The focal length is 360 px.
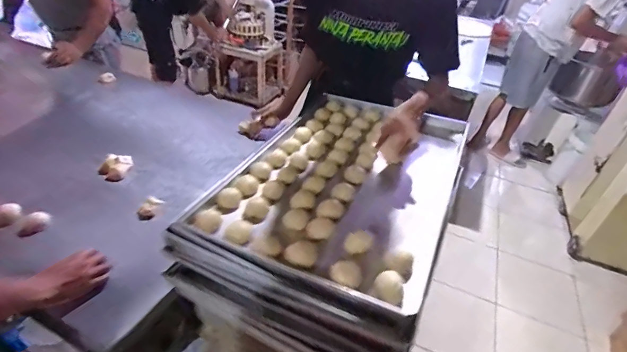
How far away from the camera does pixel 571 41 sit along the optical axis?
225.5cm

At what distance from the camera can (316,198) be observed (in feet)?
2.583

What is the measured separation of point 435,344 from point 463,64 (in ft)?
6.253

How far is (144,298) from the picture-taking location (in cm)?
86.4

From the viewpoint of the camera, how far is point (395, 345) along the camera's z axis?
543mm

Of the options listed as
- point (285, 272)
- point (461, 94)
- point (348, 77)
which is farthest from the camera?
point (461, 94)

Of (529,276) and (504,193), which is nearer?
(529,276)

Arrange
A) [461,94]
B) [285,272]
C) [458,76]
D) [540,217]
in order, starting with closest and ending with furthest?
[285,272], [461,94], [540,217], [458,76]

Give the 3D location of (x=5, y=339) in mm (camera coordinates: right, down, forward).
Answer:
(-891, 471, 1027)

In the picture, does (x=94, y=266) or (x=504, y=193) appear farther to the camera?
(x=504, y=193)

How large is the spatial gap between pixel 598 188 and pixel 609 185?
62 millimetres

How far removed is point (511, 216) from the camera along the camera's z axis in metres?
2.432

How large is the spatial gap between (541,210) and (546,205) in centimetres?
4.2

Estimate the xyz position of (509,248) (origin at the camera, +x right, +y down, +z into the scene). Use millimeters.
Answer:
(1327, 490, 2409)

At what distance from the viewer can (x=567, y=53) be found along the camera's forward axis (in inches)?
92.27

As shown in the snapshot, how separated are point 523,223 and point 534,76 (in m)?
1.020

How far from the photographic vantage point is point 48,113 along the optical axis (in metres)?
1.470

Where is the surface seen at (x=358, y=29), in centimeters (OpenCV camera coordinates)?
(13.5, -44.1, 107.0)

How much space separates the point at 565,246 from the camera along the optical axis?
2.182 m

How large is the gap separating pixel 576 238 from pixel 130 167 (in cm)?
231.5

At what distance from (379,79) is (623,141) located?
63.71 inches

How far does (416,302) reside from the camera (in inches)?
21.48

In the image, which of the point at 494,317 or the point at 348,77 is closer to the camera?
the point at 348,77
